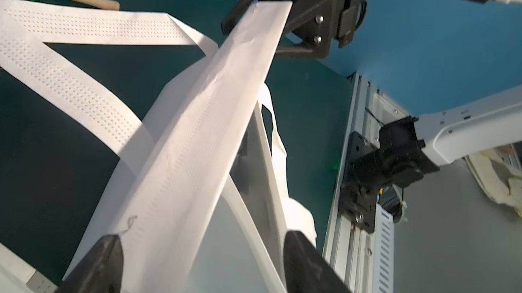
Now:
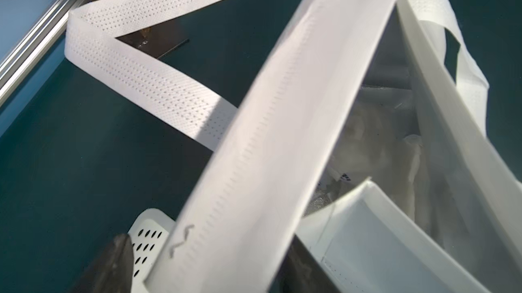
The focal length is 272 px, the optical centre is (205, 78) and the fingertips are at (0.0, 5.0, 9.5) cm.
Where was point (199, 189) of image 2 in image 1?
[139, 189]
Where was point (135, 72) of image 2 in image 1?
[66, 83]
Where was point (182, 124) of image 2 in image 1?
[108, 138]
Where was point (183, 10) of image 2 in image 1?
[104, 40]
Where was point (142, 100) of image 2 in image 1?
[71, 109]
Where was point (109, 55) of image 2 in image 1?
[36, 59]
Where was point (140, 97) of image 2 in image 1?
[69, 106]
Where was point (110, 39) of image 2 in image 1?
[39, 44]
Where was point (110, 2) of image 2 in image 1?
[37, 7]
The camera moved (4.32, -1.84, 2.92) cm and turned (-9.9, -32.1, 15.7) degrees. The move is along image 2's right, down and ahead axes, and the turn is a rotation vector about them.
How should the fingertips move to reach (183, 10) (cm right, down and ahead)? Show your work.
Match in image 1: (104, 40)
Lens distortion: small
With the camera's turn undone = (104, 40) rotated by (9.9, 32.1, -15.7) degrees = (246, 1)
Disparity in x = 246 − 183 = 63 px
Pixels from centre = 246 − 205 = 41 px
Depth = (focal length × move right − pixels from centre × move ahead) / disparity = (272 × 4.32 − 41 × 2.92) / 63 = (1175.04 − 119.72) / 63 = 1055.32 / 63 = 16.8 cm
Right of the camera ≈ -1.4 cm
Down from the camera ≈ -4.0 cm
Offset = (right, down, depth) − fingertips = (-1.4, -4.0, 16.8) − (0.0, 5.0, 9.5) = (-1.4, -9.0, 7.3) cm
Between the fingers? no
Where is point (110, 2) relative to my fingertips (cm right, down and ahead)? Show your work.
Match in image 1: (37, 7)
Lens distortion: small
With the camera's turn undone = (37, 7) rotated by (9.9, 32.1, -15.7) degrees = (186, -6)
Disparity in x = 186 − 110 = 76 px
Pixels from centre = 186 − 205 = -19 px
Depth = (focal length × move right − pixels from centre × move ahead) / disparity = (272 × 4.32 − (-19) × 2.92) / 76 = (1175.04 − (-55.48)) / 76 = 1230.52 / 76 = 16.2 cm
Right of the camera ≈ -5.7 cm
Down from the camera ≈ -4.3 cm
Offset = (right, down, depth) − fingertips = (-5.7, -4.3, 16.2) − (0.0, 5.0, 9.5) = (-5.7, -9.3, 6.7) cm
Between the fingers? no
